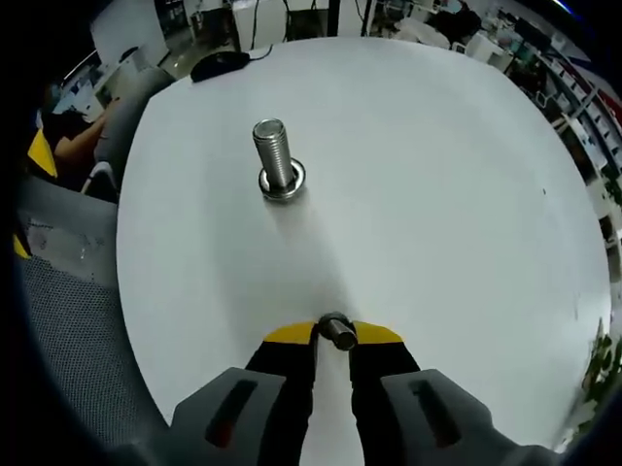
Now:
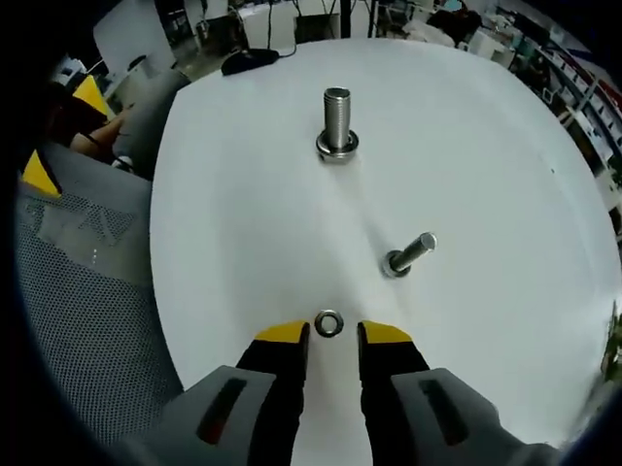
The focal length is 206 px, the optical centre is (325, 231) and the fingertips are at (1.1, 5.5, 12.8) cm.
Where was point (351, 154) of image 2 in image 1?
[299, 191]
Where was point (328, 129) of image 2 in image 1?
[266, 168]
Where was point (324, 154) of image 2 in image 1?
[267, 195]
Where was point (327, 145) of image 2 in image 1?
[269, 183]
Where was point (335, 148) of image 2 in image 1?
[279, 186]
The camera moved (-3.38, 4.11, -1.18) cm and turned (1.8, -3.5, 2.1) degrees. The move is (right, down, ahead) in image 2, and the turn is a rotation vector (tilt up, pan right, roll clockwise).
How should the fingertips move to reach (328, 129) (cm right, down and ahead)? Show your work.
Match in image 1: (266, 168)
Lens distortion: small
With the camera's turn undone = (266, 168) rotated by (-1.8, 3.5, -2.1) degrees = (278, 178)
Shift in x = 278 − 328 = -50 px
Pixels from centre = 278 − 325 = -47 px
Depth = (focal length × move right − pixels from centre × move ahead) ÷ shift = (206 × (-3.38) − (-47) × (-1.18)) ÷ (-50) = (-696.28 − 55.46) ÷ (-50) = -751.74 ÷ (-50) = 15.0 cm
Right of the camera ≈ 0.2 cm
Down from the camera ≈ -8.1 cm
Offset = (right, down, depth) − fingertips = (0.2, -8.1, 15.0) − (1.1, 5.5, 12.8) = (-0.9, -13.6, 2.2) cm
Would the fingertips close on that exact spot? no
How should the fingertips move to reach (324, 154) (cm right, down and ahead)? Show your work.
Match in image 1: (267, 195)
Lens distortion: small
With the camera's turn undone = (267, 195) rotated by (-1.8, 3.5, -2.1) degrees = (279, 204)
Shift in y = 204 − 154 = 50 px
Pixels from centre = 204 − 231 = -27 px
Depth = (focal length × move down − pixels from centre × move ahead) ÷ shift = (206 × 4.11 − (-27) × (-1.18)) ÷ 50 = (846.66 − 31.86) ÷ 50 = 814.8 ÷ 50 = 16.3 cm
Right of the camera ≈ -0.1 cm
Down from the camera ≈ -6.4 cm
Offset = (right, down, depth) − fingertips = (-0.1, -6.4, 16.3) − (1.1, 5.5, 12.8) = (-1.2, -11.9, 3.5) cm
Would the fingertips close on that exact spot? no
